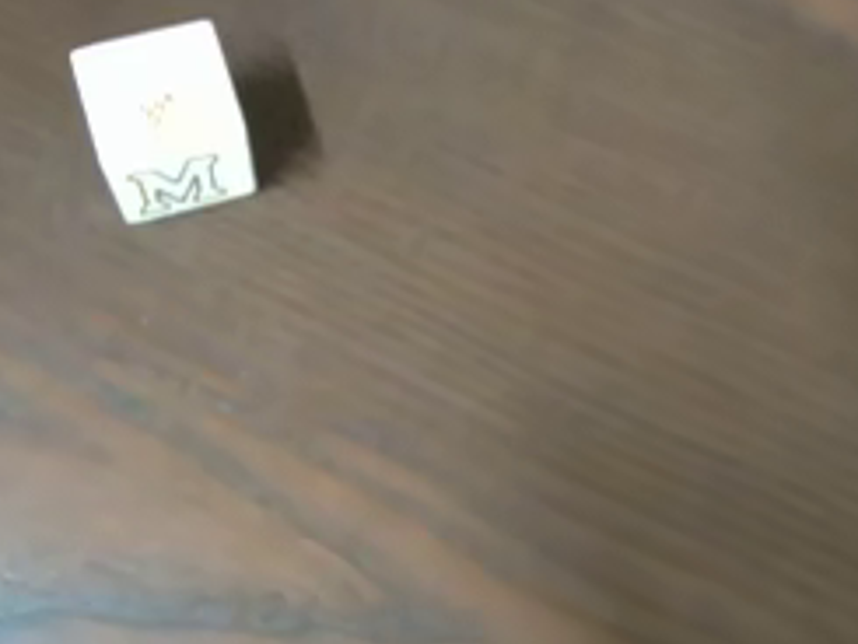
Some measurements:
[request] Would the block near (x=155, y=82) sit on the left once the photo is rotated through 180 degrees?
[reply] No.
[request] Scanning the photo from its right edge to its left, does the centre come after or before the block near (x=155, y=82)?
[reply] Before.
